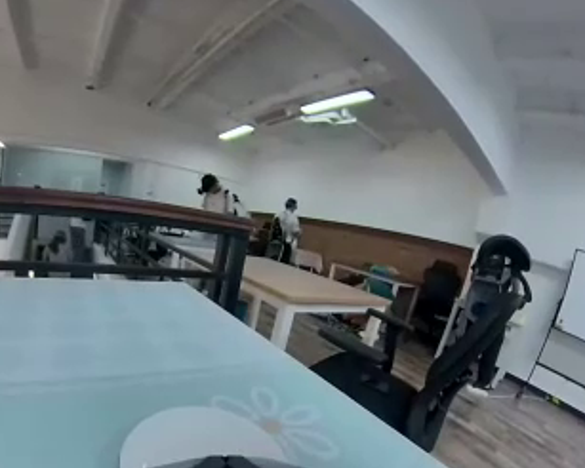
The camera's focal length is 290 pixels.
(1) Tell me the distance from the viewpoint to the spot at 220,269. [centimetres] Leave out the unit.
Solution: 118.2
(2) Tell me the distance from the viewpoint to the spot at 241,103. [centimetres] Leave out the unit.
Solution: 570.8
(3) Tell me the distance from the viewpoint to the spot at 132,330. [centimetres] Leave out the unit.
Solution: 42.8
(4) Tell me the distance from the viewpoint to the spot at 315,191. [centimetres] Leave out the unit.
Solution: 573.9
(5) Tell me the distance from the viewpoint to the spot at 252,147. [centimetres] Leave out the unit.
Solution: 663.4
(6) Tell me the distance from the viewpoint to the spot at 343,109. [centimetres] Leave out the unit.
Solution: 411.5
